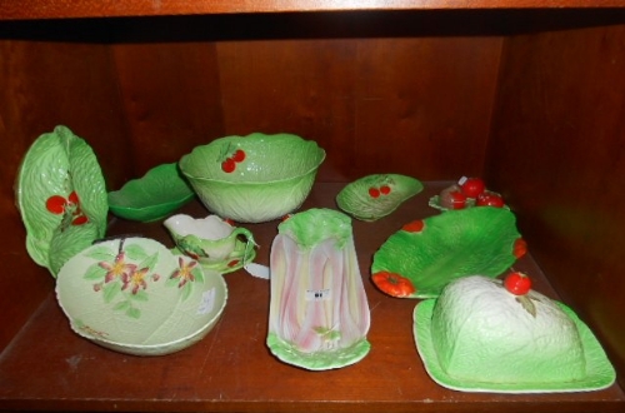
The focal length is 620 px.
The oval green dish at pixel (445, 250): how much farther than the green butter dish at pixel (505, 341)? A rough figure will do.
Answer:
21 cm.
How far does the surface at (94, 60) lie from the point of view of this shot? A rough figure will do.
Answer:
Around 85 cm.
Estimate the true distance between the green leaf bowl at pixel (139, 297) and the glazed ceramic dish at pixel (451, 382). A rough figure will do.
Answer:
Looks like 36 cm.
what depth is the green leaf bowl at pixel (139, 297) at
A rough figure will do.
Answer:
Approximately 71 cm.
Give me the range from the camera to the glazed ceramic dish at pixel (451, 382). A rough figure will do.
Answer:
The glazed ceramic dish at pixel (451, 382) sits about 58 cm away.
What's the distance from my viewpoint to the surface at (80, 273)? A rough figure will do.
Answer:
Its depth is about 70 cm.
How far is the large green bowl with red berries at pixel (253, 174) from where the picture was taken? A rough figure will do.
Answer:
It's about 93 cm away.
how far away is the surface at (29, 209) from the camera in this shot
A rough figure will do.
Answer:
Approximately 68 cm.
